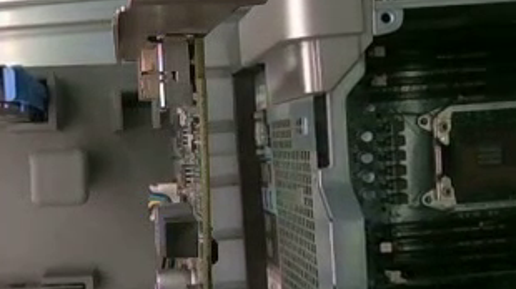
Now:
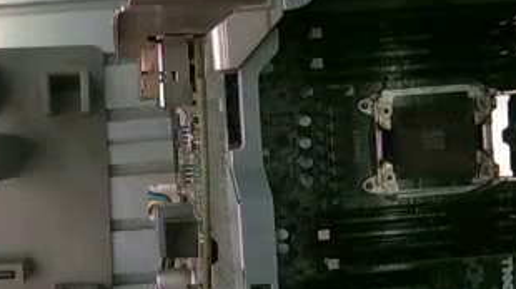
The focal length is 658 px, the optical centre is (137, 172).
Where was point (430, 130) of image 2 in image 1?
[487, 145]
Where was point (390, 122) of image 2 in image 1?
[448, 137]
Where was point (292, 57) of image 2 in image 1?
hidden
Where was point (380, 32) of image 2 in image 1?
[439, 50]
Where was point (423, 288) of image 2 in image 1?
out of view
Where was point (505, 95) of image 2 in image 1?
out of view
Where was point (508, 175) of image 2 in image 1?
out of view
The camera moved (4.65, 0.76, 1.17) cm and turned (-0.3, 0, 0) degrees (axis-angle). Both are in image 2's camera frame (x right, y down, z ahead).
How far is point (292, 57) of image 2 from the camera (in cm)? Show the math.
Match in image 1: hidden, so can't triangulate
Depth ≈ 45.1 cm
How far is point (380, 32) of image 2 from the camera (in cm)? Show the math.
Match in image 1: (439, 50)
Lens distortion: small
With the camera's turn undone = (439, 50) rotated by (0.3, 0, 0) degrees = (439, 46)
Parallax in x = 439 − 380 = 59 px
Pixels from centre = 439 − 137 = 302 px
Depth = (focal length × move right − pixels from centre × move ahead) / parallax = (658 × 4.65 − 302 × 1.17) / 59 = (3059.7 − 353.34) / 59 = 2706.36 / 59 = 45.9 cm
